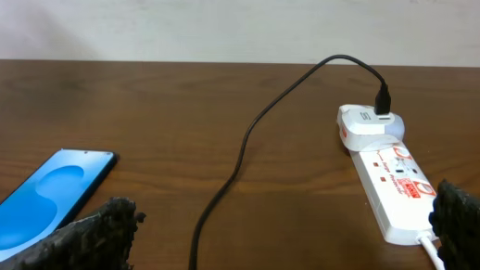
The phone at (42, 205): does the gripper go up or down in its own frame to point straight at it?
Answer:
down
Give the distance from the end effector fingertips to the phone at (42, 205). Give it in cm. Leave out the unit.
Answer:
29.8
